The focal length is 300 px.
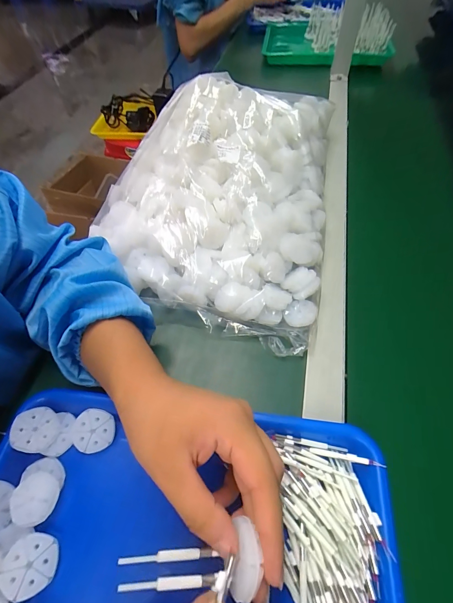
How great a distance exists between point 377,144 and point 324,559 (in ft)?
3.011

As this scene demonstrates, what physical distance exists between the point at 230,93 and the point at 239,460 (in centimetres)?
51.1

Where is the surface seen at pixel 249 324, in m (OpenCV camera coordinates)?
(0.026, 0.026, 0.344)

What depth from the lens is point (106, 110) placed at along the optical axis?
92.6 centimetres

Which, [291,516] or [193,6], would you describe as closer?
[291,516]

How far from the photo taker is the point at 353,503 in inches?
9.31

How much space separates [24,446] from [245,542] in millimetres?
213

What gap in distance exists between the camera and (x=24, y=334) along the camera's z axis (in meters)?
0.304

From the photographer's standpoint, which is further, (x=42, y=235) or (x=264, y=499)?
(x=42, y=235)

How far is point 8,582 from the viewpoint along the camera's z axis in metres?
0.220

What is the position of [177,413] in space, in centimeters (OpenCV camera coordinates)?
(-3.3, 7.6, 20.3)

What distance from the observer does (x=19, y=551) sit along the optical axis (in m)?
0.229

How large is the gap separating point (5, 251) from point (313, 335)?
1.016 feet

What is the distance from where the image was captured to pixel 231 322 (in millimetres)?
349

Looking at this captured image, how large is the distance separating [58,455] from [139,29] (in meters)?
2.581

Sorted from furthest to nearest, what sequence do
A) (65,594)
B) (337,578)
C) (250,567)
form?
(65,594), (337,578), (250,567)

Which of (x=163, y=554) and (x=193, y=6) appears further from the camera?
(x=193, y=6)

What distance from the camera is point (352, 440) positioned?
0.260 metres

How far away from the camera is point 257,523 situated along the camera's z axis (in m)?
0.172

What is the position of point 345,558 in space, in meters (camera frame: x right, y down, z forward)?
(0.088, 0.189, 0.221)

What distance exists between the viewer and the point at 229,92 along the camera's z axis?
469 mm

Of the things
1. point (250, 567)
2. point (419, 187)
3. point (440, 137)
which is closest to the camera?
point (250, 567)

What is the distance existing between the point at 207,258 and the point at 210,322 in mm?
80
